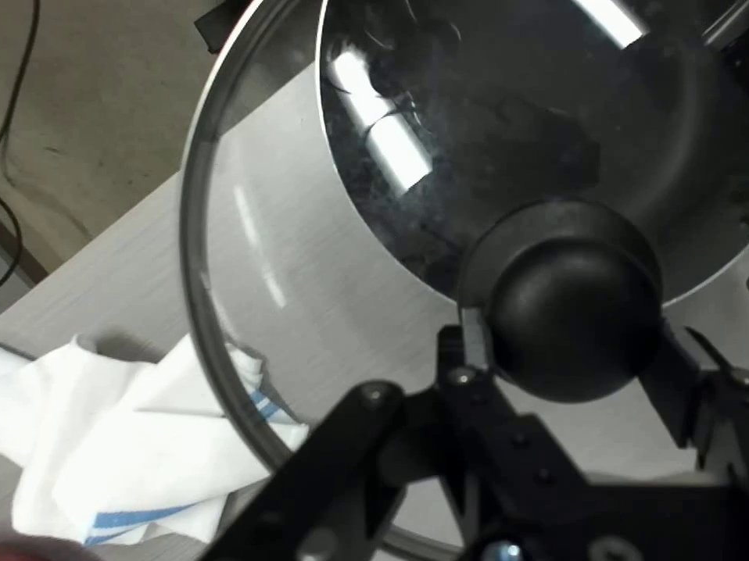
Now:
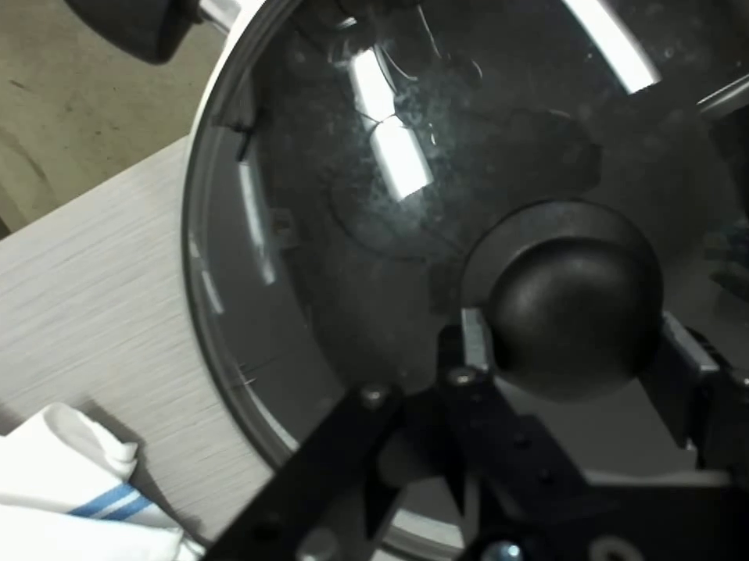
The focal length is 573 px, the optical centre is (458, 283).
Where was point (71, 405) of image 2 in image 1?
hidden
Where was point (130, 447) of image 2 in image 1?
[257, 362]
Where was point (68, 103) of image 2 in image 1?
[99, 159]
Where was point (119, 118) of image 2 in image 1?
[147, 165]
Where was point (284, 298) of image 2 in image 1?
hidden
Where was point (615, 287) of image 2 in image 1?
moved
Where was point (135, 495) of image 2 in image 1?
[266, 401]
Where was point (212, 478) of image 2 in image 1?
[325, 381]
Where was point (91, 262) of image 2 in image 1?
[210, 209]
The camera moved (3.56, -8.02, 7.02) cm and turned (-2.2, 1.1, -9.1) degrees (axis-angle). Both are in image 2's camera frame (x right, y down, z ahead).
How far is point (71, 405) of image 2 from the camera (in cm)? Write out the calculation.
In image 1: hidden, so can't triangulate
Depth ≈ 34.0 cm
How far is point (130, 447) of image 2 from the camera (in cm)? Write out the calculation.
In image 1: (257, 362)
Lens distortion: small
Without the rotation = (257, 362) rotated by (2.2, -1.1, 9.1) degrees = (237, 307)
Parallax in y = 307 − 447 = -140 px
Pixels from centre = 307 − 283 = 24 px
Depth = (focal length × move down − pixels from centre × move ahead) ÷ parallax = (573 × (-8.02) − 24 × 7.02) ÷ (-140) = (-4595.46 − 168.48) ÷ (-140) = -4763.94 ÷ (-140) = 34.0 cm
